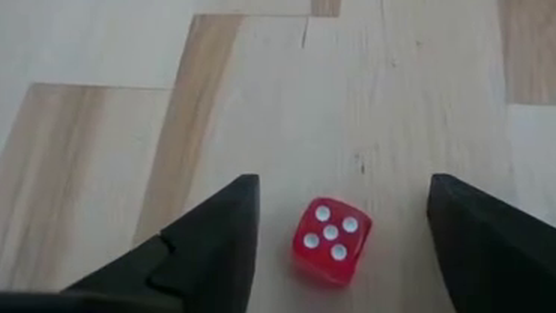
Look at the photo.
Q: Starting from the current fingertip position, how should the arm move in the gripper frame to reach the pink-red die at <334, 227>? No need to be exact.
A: Approximately 3 mm to the left, 5 mm down and 7 mm back.
